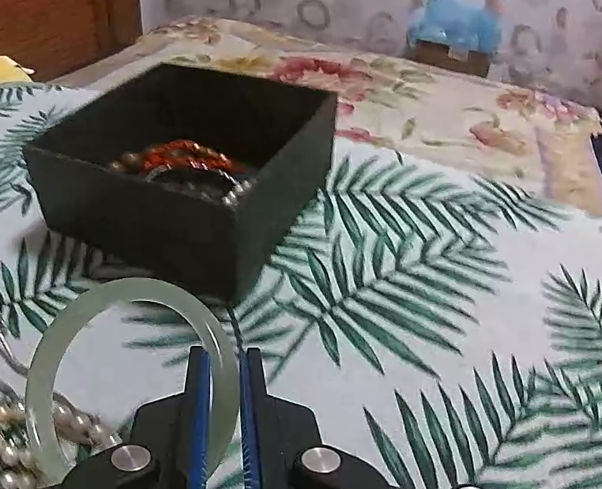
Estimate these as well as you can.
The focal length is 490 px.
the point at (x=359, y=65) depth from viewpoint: 125.9cm
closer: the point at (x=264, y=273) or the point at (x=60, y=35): the point at (x=264, y=273)
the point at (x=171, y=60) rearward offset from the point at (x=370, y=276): 92.6cm
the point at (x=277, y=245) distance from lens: 24.6cm
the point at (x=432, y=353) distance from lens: 20.6cm
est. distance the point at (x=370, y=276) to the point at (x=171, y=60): 111.0cm
